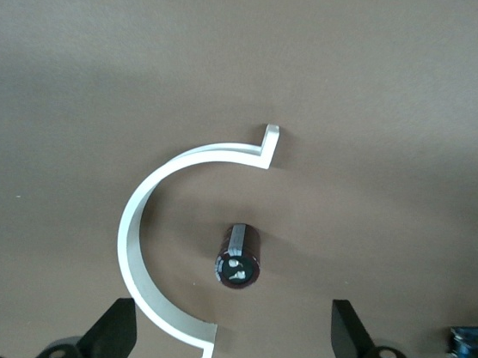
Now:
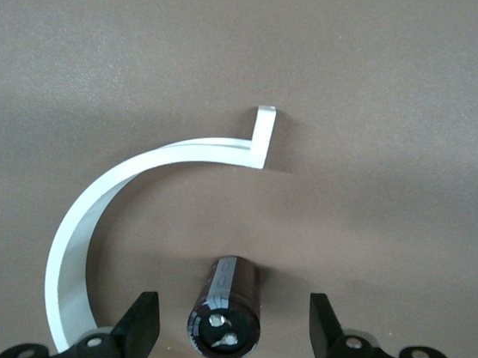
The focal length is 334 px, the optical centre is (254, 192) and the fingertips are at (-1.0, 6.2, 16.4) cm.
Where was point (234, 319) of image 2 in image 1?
[244, 263]
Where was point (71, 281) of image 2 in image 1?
[132, 235]
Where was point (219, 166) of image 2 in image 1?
[237, 162]
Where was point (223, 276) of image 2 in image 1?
[237, 236]
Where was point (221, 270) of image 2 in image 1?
[235, 232]
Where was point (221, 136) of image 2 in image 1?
[239, 141]
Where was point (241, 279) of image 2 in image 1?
[249, 239]
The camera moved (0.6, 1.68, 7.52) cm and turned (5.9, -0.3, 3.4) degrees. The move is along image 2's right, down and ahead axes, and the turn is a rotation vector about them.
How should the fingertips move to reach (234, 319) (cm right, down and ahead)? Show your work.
Same point in image 1: (244, 263)
Lens distortion: small
Without the rotation = (244, 263) rotated by (-5.9, 0.3, -3.4) degrees = (251, 300)
Shift in y = 300 - 319 = -19 px
Pixels from centre = 300 - 192 = 108 px
Depth = (focal length × move down - pixels from centre × move ahead) / shift = (334 × 1.68 - 108 × 7.52) / (-19) = (561.12 - 812.16) / (-19) = -251.04 / (-19) = 13.2 cm
Right of the camera = (x - centre x) × depth / focal length = (234 - 254) × 13.2 / 334 = -0.8 cm
Down from the camera = (y - centre y) × depth / focal length = (319 - 192) × 13.2 / 334 = 5.0 cm
From the fingertips = (right, down, depth) - fingertips = (-0.8, 5.0, 13.2) - (-1.0, 6.2, 16.4) = (0.2, -1.2, -3.2) cm
Between the fingers? maybe
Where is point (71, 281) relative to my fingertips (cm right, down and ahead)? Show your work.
Same point in image 1: (132, 235)
Lens distortion: small
Without the rotation = (132, 235) rotated by (-5.9, 0.3, -3.4) degrees = (135, 278)
Shift in x = 135 - 71 = 64 px
Pixels from centre = 135 - 254 = -119 px
Depth = (focal length × move right - pixels from centre × move ahead) / shift = (334 × 0.6 - (-119) × 7.52) / 64 = (200.4 - (-894.88)) / 64 = 1095.28 / 64 = 17.1 cm
Right of the camera = (x - centre x) × depth / focal length = (71 - 254) × 17.1 / 334 = -9.4 cm
Down from the camera = (y - centre y) × depth / focal length = (281 - 192) × 17.1 / 334 = 4.6 cm
From the fingertips = (right, down, depth) - fingertips = (-9.4, 4.6, 17.1) - (-1.0, 6.2, 16.4) = (-8.4, -1.6, 0.7) cm
Between the fingers? no
